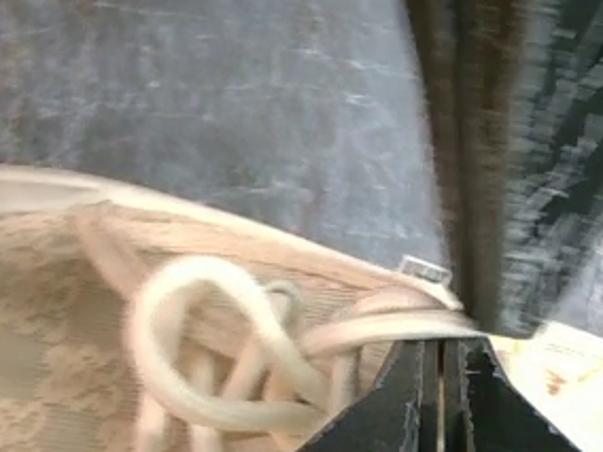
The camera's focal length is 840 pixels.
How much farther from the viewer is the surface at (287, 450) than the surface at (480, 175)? 44 millimeters
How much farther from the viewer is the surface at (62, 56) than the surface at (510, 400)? 133 millimeters
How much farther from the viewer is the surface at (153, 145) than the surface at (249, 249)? 54 millimeters
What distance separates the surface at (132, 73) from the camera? 239 millimeters
